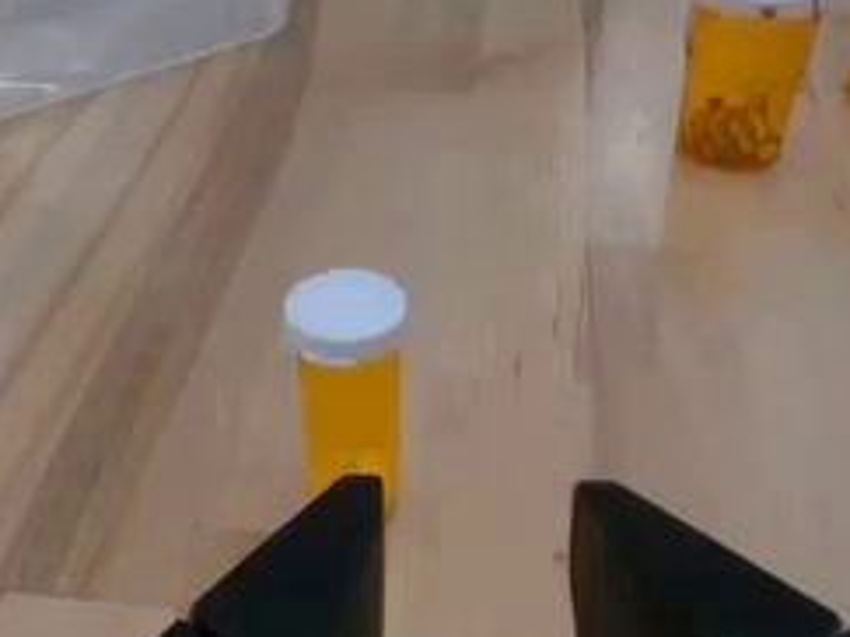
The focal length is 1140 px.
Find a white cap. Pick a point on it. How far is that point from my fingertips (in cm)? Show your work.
Where the fingertips would meet: pixel (497, 546), depth ≈ 11.0 cm
White cap: pixel (341, 302), depth ≈ 25.1 cm
Ahead = object depth − fingertip depth = 25.1 − 11.0 = 14.1 cm
Right of the fingertips ≈ -2.1 cm
Down from the fingertips ≈ -2.9 cm
Straight-line distance = √(ahead² + right² + down²) = √(14.1² + (-2.1)² + (-2.9)²) = 14.5 cm
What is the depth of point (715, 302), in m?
0.355
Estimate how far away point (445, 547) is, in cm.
27.8
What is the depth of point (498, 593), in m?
0.266
